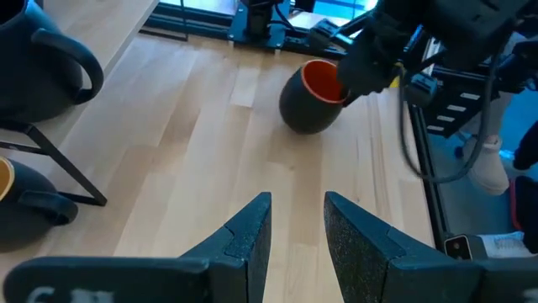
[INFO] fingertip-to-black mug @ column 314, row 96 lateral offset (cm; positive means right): 5.3
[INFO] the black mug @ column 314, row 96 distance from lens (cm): 40.2
